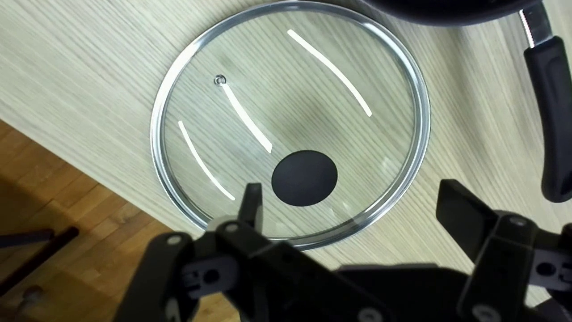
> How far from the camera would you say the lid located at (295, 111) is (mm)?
Around 328 millimeters.
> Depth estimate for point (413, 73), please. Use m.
Around 0.322 meters.
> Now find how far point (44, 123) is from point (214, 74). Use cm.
Around 16.5 centimeters.
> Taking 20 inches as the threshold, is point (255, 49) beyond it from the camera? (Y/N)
N.
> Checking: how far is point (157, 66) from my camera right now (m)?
Around 0.290 meters.
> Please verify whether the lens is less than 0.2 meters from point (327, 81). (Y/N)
N.
